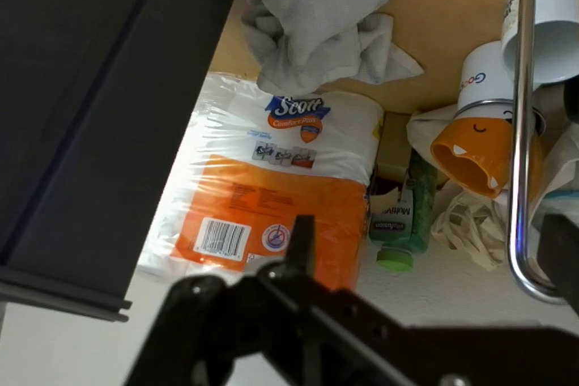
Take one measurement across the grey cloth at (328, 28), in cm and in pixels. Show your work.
True span ≈ 16.9 cm
Edge pixels: (246, 40), (393, 19)
Span in pixels = sqrt((393 - 246)^2 + (40 - 19)^2) = 148 px
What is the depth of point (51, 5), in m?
0.218
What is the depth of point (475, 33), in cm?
46.9
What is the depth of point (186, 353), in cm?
8.4
